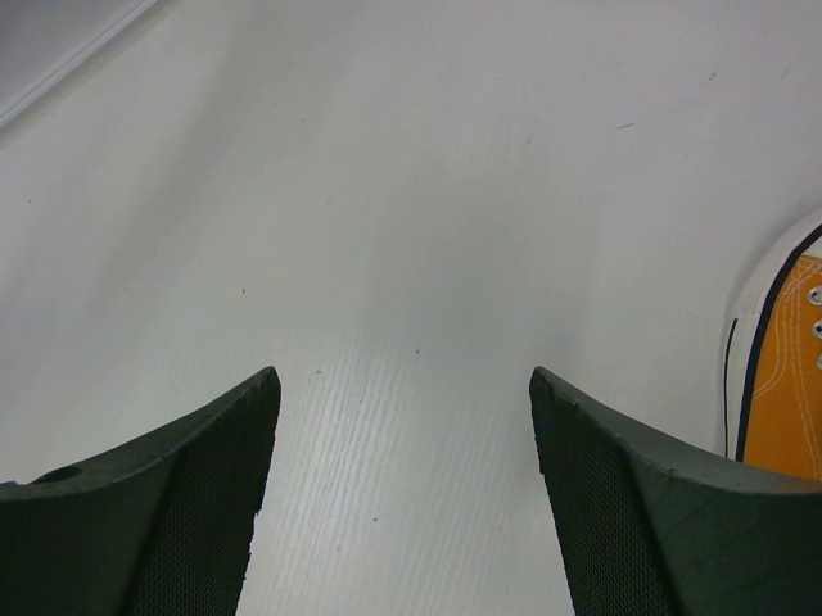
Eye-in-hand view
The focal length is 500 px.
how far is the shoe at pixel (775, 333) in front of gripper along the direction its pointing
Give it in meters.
0.072
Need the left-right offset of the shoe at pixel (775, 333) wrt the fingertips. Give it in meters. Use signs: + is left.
-0.188
